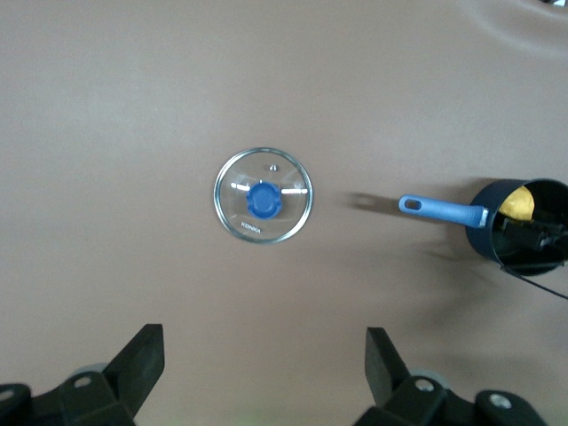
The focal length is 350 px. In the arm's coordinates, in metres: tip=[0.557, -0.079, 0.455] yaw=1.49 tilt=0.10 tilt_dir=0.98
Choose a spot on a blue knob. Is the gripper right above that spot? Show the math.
Blue knob: at (263, 197)
Spot straight below the gripper: (258, 217)
Gap right in the picture ≈ 0.008 m
Gap up in the picture ≈ 0.041 m
Picture right, in the arm's axes = (cos(yaw), sin(yaw)) = (cos(1.49), sin(1.49)) = (0.081, 0.997)
Picture up, in the arm's axes = (-sin(yaw), cos(yaw)) = (-0.997, 0.081)
Move = gap right × picture right + gap up × picture up = 0.008 × (0.081, 0.997) + 0.041 × (-0.997, 0.081) = (-0.040, 0.011) m
Goal = tip + move = (0.557, -0.079) + (-0.040, 0.011) = (0.517, -0.068) m
Length of the move = √((-0.040)² + 0.011²) = 0.041 m
Lined up (within 0.02 m)? 0.041 ≥ 0.02, so no
